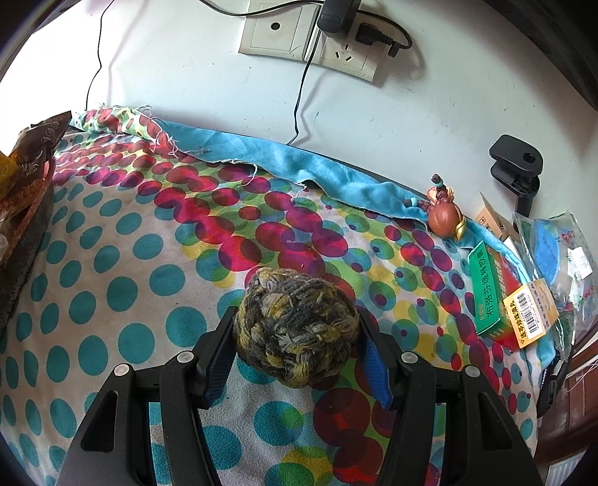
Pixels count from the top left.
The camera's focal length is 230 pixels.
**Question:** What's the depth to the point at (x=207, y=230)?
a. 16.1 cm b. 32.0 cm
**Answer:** a.

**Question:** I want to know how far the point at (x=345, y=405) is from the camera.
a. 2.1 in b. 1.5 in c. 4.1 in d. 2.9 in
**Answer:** c.

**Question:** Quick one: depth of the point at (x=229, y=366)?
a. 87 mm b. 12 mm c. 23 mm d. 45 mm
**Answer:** a.

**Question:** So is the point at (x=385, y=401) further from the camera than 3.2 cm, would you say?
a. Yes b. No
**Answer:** a.

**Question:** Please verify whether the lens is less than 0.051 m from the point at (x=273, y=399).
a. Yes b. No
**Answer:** b.

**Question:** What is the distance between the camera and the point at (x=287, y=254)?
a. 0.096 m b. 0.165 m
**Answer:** b.

